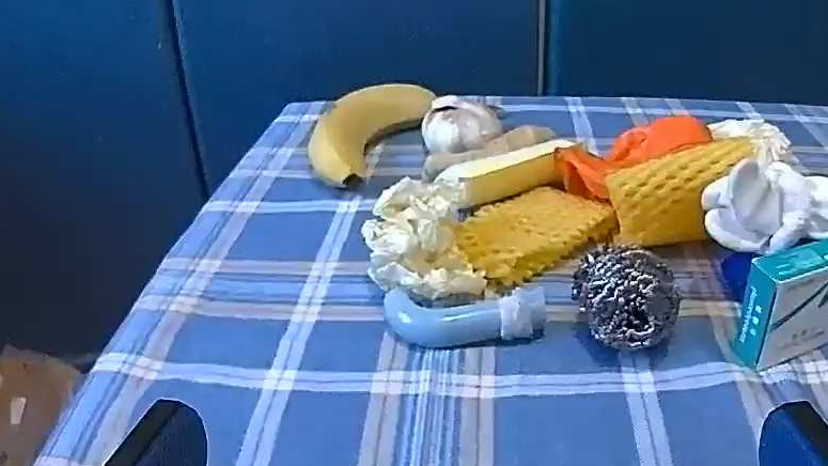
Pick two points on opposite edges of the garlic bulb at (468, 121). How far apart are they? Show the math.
Physical size ≈ 5.4 cm
Edge pixels: (422, 126), (501, 118)
Size in pixels = √((501 - 422)² + (126 - 118)²) = 79 px
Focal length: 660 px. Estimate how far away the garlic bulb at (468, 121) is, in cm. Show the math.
Depth = focal length · physical size / size in pixels = 660 · 5.4 / 79 = 45.1 cm
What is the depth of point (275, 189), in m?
0.421
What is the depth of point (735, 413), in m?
0.248
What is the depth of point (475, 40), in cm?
67.5
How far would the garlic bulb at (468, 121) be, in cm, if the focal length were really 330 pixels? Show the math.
Depth = focal length · physical size / size in pixels = 330 · 5.4 / 79 = 22.6 cm
